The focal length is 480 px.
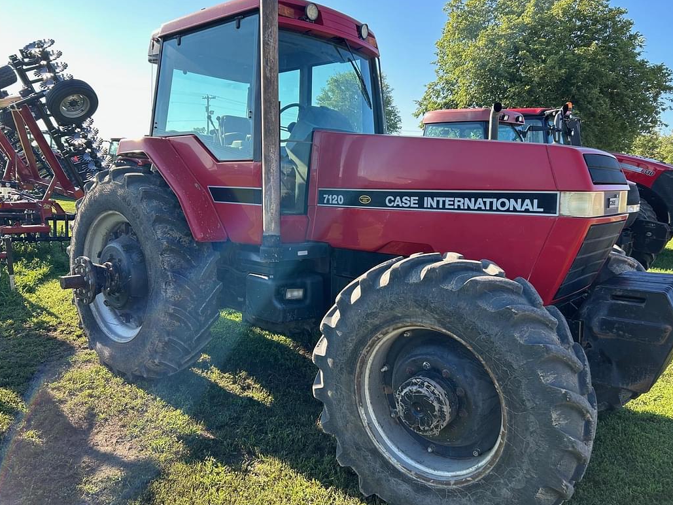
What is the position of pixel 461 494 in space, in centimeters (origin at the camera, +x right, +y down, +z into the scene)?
(54, 105, 209)

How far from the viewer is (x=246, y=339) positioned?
4436mm

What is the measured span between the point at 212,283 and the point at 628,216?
265 centimetres

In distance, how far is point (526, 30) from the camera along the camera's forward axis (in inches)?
741

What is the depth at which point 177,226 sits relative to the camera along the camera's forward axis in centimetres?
326

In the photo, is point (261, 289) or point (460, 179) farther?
point (261, 289)

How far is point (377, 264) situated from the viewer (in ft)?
9.92

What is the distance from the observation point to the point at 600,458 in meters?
2.71

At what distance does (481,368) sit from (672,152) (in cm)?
5851

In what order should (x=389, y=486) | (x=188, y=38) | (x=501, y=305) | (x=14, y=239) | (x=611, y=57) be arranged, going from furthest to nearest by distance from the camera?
(x=611, y=57)
(x=14, y=239)
(x=188, y=38)
(x=389, y=486)
(x=501, y=305)

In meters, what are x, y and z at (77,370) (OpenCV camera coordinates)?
(-2.02, 0.92, 3.76)

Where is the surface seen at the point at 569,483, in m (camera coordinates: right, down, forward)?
(0.91, 0.90, 1.89)

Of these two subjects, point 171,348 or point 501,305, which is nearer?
point 501,305

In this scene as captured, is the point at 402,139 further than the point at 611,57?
No

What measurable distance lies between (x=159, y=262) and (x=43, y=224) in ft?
14.5

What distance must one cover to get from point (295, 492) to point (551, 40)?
67.3ft

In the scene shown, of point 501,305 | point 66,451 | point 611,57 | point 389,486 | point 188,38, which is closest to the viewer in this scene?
point 501,305

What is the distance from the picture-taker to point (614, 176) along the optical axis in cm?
254

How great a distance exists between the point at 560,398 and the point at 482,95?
18868mm

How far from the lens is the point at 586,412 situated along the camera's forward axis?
1876mm

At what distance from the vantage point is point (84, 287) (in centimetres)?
358

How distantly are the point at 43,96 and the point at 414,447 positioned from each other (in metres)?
7.66

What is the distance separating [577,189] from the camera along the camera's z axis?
2226 mm
